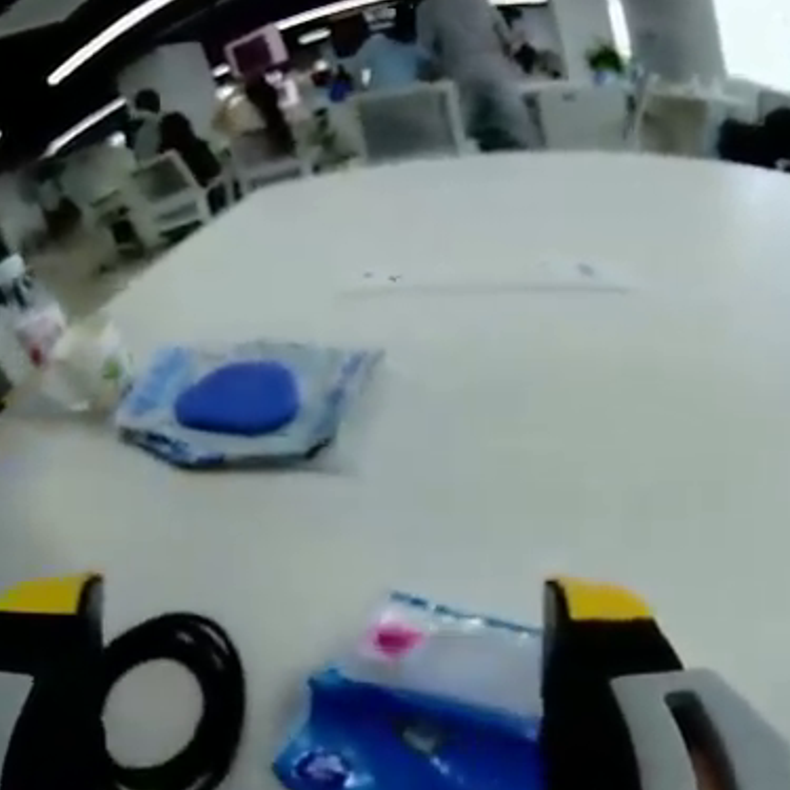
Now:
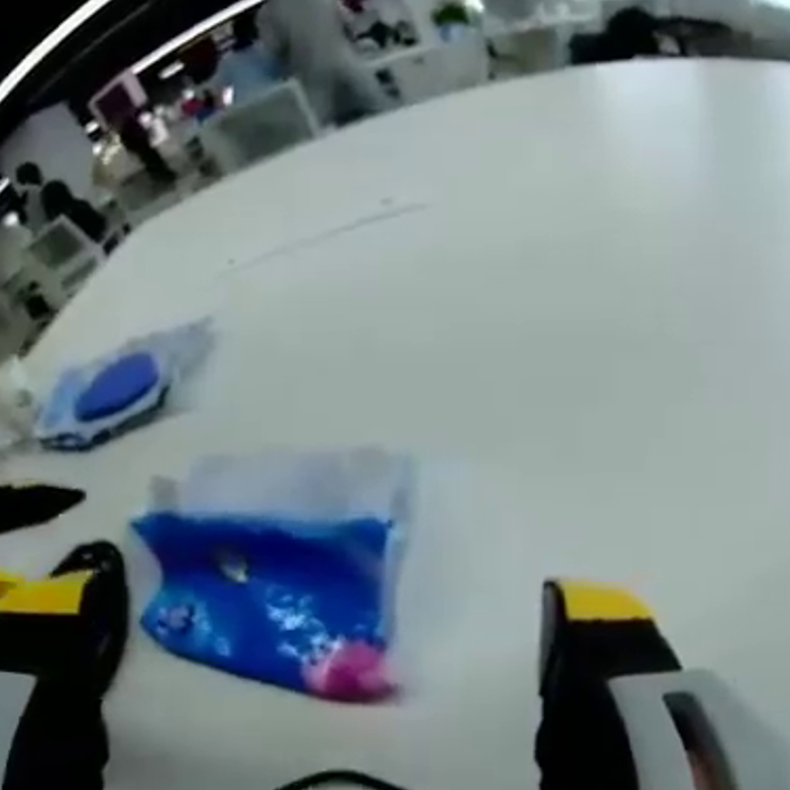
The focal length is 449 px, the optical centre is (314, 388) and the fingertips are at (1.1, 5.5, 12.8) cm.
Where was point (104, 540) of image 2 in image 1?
[215, 619]
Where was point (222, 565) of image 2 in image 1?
[406, 732]
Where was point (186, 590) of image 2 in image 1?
[345, 744]
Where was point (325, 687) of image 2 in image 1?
out of view
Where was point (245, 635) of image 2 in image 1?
out of view
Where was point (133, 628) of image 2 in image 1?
[254, 765]
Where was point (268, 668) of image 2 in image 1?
out of view
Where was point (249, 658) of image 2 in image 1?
out of view
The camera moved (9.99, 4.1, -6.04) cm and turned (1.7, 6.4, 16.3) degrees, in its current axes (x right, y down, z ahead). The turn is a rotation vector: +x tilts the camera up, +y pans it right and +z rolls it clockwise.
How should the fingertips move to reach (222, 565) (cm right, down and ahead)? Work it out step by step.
Same point in image 1: (406, 732)
Lens distortion: too large to triangulate
Depth by eye ≈ 19.6 cm
Right of the camera ≈ -4.3 cm
Down from the camera ≈ 8.3 cm
Offset = (right, down, depth) - fingertips = (-4.3, 8.3, 19.6) - (1.1, 5.5, 12.8) = (-5.4, 2.8, 6.8) cm
If I closed now, would that point be between the fingertips? no
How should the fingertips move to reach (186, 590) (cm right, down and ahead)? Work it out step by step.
Same point in image 1: (345, 744)
Lens distortion: too large to triangulate
Depth by eye ≈ 19.9 cm
Right of the camera ≈ -6.3 cm
Down from the camera ≈ 10.0 cm
Offset = (right, down, depth) - fingertips = (-6.3, 10.0, 19.9) - (1.1, 5.5, 12.8) = (-7.4, 4.5, 7.1) cm
If I closed now, would that point be between the fingertips? no
